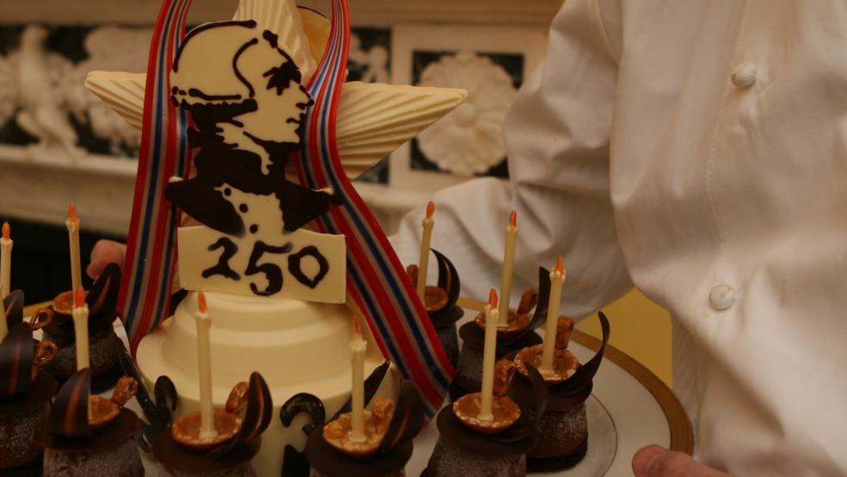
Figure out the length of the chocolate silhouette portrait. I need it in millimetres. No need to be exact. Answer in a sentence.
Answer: That's around 103 mm.
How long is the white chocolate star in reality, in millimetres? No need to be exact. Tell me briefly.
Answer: Maybe 181 mm.
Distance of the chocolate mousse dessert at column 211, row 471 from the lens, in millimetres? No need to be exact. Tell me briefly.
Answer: Estimated at 530 mm.
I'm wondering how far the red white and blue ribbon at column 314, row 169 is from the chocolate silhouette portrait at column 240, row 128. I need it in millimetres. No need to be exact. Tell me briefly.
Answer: About 41 mm.
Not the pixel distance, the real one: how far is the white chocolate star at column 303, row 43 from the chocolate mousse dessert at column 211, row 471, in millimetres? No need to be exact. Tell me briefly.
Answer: Just about 229 mm.
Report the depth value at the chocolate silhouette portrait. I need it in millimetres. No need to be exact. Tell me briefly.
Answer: About 597 mm from the camera.
